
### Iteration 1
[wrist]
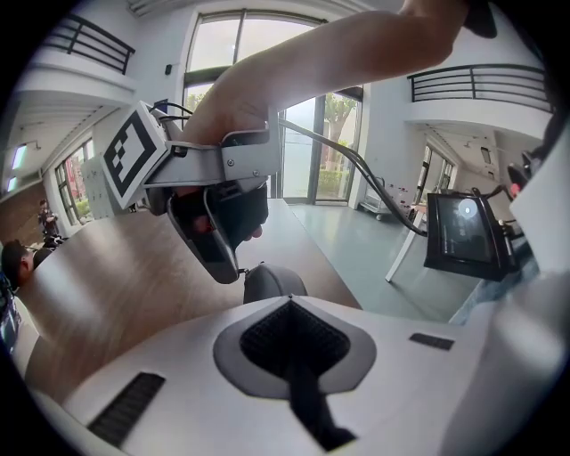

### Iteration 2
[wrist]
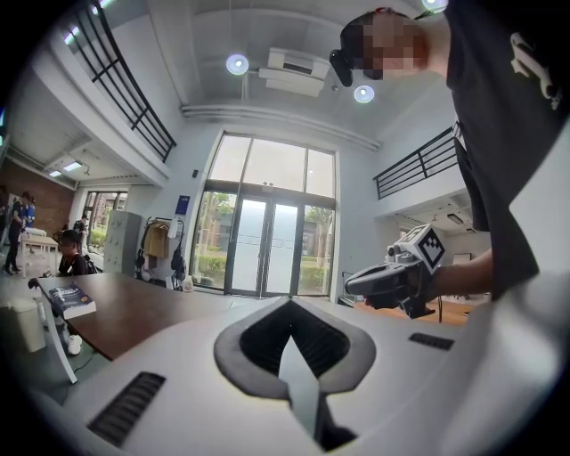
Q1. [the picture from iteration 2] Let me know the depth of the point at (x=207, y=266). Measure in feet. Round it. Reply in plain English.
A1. It's about 9 feet away.

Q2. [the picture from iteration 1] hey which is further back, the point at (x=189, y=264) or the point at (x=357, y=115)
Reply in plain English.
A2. The point at (x=357, y=115) is further away.

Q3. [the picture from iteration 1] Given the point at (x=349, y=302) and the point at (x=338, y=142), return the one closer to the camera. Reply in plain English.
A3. The point at (x=349, y=302) is closest.

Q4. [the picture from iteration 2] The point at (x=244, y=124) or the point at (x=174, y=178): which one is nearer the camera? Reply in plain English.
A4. Should be the point at (x=174, y=178).

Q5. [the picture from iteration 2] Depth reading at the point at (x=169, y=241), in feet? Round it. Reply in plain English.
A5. The point at (x=169, y=241) sits about 8 feet away.

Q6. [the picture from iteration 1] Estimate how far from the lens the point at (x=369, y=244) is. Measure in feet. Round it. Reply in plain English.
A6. Close to 6 feet.

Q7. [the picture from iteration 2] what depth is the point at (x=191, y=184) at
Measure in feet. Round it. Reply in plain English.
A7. Approximately 9 feet.

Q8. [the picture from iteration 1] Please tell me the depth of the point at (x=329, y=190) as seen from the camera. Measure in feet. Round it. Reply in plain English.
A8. It's 10 feet away.

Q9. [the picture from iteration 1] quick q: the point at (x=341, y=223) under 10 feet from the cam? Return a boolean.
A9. true

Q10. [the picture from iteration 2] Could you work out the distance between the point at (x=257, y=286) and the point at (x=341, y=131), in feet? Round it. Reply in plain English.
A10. Approximately 16 feet.

